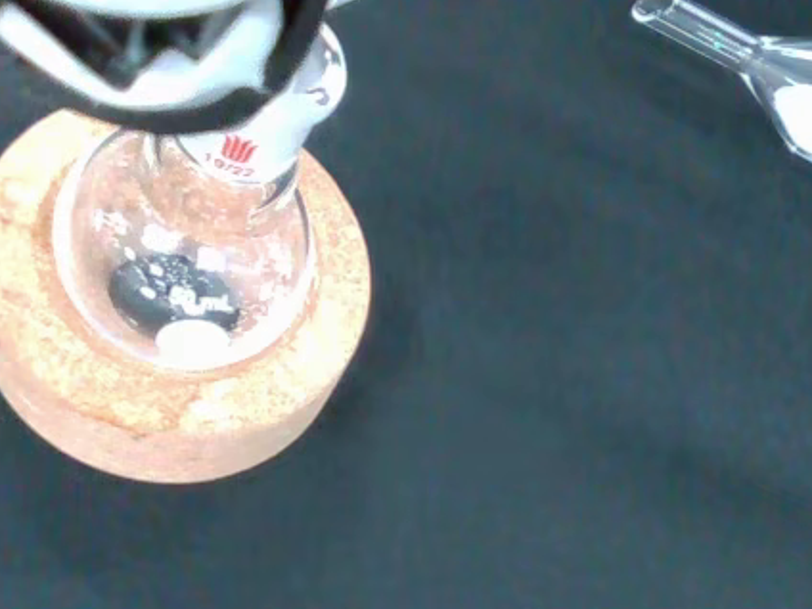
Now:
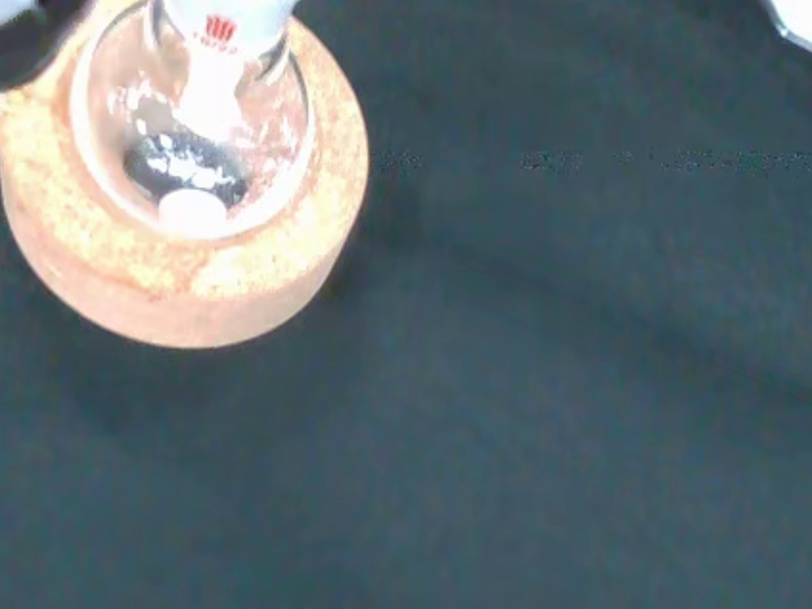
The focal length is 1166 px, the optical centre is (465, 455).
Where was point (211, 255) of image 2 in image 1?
[202, 389]
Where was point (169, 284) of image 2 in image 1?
[155, 421]
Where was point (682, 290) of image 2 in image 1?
[696, 412]
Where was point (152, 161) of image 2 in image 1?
[140, 290]
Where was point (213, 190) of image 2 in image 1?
[204, 320]
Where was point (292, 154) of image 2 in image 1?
[290, 280]
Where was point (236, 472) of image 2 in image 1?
out of view
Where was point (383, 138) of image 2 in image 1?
[385, 262]
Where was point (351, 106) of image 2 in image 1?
[353, 230]
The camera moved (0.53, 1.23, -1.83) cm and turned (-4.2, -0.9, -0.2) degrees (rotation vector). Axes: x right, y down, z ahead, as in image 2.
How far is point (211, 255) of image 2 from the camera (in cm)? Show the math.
In image 1: (202, 389)
Lens distortion: small
Without the rotation = (202, 389) rotated by (4.2, 0.9, 0.2) degrees = (220, 302)
Parallax in y = 302 - 255 = 47 px
Pixels from centre = 302 - 455 = -153 px
Depth = (focal length * move down - pixels from centre * move ahead) / parallax = (1166 * 1.23 - (-153) * (-1.83)) / 47 = (1434.18 - 279.99) / 47 = 1154.19 / 47 = 24.6 cm
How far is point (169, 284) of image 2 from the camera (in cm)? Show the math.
In image 1: (155, 421)
Lens distortion: small
Without the rotation = (155, 421) rotated by (4.2, 0.9, 0.2) degrees = (173, 334)
Parallax in y = 334 - 284 = 50 px
Pixels from centre = 334 - 455 = -121 px
Depth = (focal length * move down - pixels from centre * move ahead) / parallax = (1166 * 1.23 - (-121) * (-1.83)) / 50 = (1434.18 - 221.43) / 50 = 1212.75 / 50 = 24.3 cm
